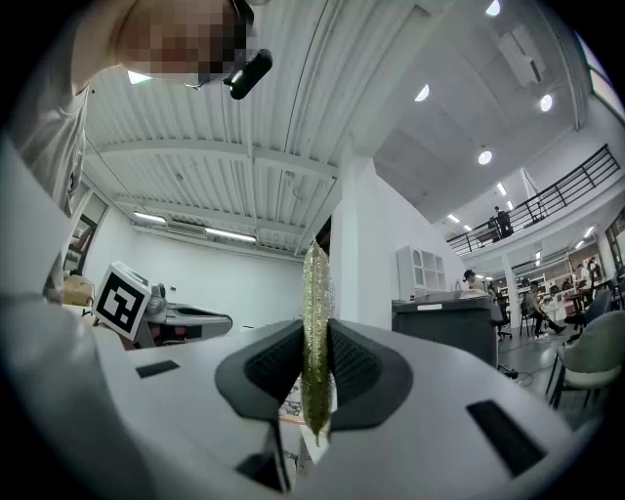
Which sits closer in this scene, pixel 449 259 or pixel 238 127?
pixel 238 127

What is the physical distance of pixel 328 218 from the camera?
96.37 inches

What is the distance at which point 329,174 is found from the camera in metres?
1.651

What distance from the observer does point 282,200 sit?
2486 millimetres

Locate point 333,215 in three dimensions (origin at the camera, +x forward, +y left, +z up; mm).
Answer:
(2167, -255, 495)

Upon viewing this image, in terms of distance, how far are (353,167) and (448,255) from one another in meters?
3.431

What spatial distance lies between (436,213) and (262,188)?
4837 millimetres

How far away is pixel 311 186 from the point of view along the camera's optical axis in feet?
6.947

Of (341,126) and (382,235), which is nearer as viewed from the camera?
(382,235)

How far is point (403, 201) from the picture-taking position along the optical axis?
2879mm

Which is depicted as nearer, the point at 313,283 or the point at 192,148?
the point at 313,283

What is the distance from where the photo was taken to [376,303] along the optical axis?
2.532 ft

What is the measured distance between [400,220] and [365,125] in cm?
201.5

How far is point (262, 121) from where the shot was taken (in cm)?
123.1

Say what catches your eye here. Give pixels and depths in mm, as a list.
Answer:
- scrubber (316, 331): 89 mm

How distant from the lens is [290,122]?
4.106 feet

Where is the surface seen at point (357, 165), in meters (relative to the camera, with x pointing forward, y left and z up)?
(1.166, -0.361, 0.722)

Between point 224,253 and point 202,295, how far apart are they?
135.1 centimetres
